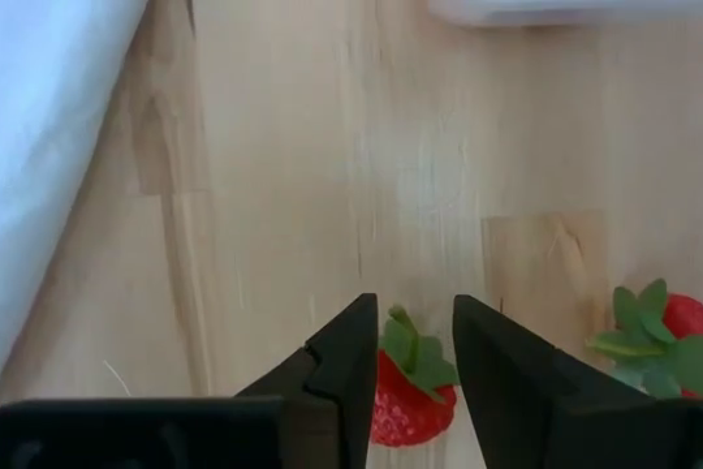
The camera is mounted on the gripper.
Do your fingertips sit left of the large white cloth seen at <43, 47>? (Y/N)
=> N
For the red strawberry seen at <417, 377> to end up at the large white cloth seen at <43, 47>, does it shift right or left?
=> Left
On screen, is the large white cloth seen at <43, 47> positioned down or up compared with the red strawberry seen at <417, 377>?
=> Up
